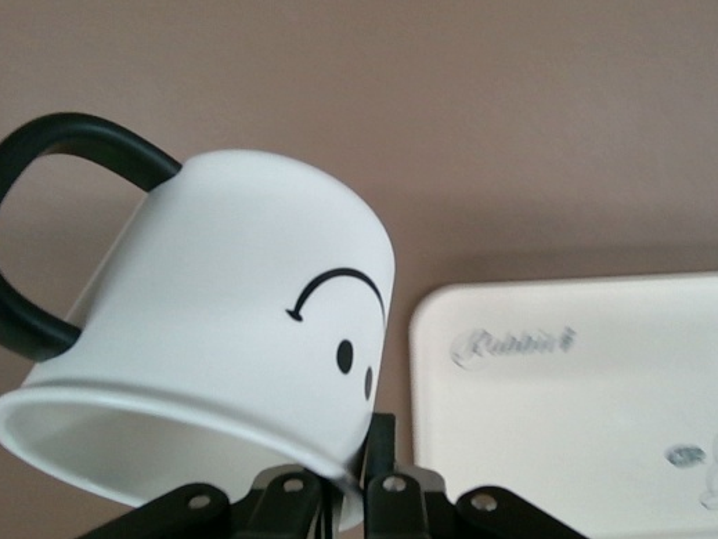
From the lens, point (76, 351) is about 5 inches away.
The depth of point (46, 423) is 6 inches.
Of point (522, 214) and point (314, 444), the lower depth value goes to point (314, 444).
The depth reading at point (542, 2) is 13 inches.
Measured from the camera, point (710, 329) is 15 inches away.
